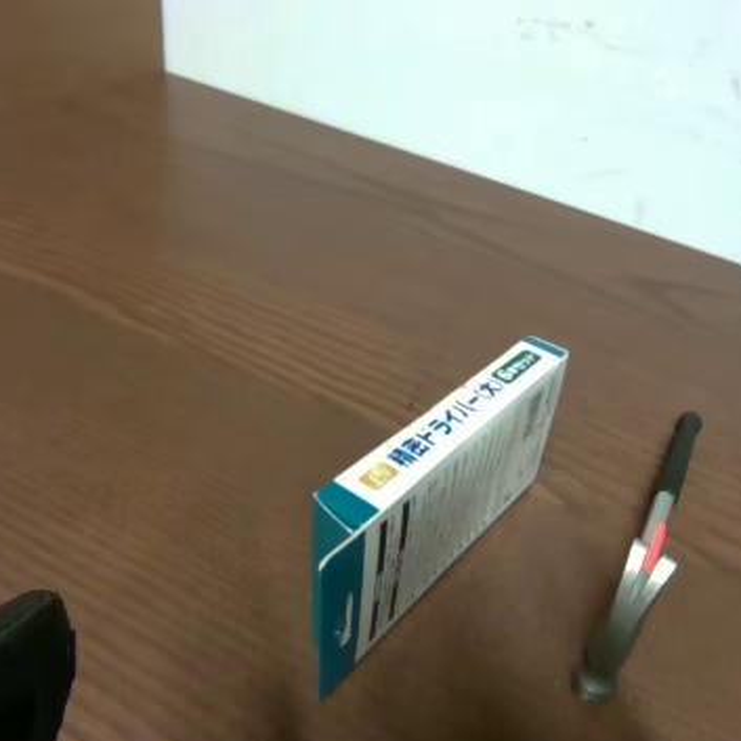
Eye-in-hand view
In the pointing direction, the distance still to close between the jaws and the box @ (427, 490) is 4.7 in.
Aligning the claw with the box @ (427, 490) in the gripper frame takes 0.4 in to the left and 2.4 in down.
